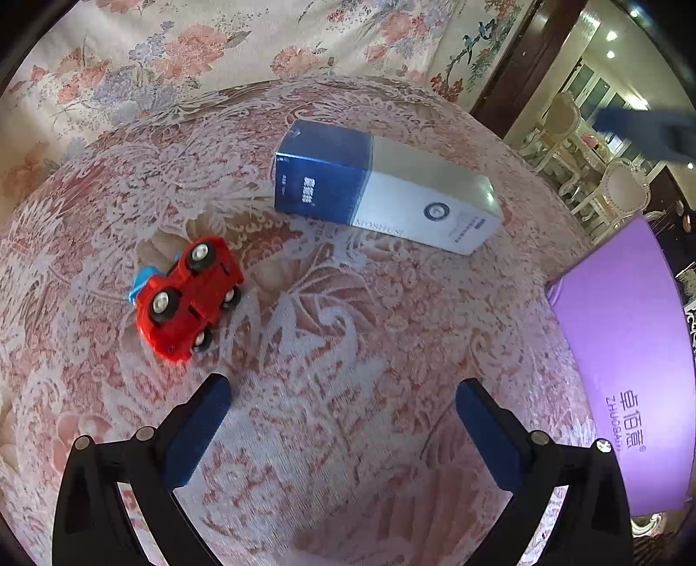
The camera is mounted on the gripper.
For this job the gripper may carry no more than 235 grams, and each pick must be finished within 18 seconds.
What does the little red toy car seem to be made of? Plastic
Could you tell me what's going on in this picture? A gripper with two dark fingers is over a floral-patterned cloth holding a tipped-over red toy car and a blue and white box, with a purple object at the right and a room with ornate chairs in the background.
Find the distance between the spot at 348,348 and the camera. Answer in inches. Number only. 5.2
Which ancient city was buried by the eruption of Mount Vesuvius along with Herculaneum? Pompeii
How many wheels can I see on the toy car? Four wheels
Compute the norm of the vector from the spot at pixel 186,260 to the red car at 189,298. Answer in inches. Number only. 0.6
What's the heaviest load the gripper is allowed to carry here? It may carry at most 235 grams.
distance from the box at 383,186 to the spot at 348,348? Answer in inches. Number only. 3.4
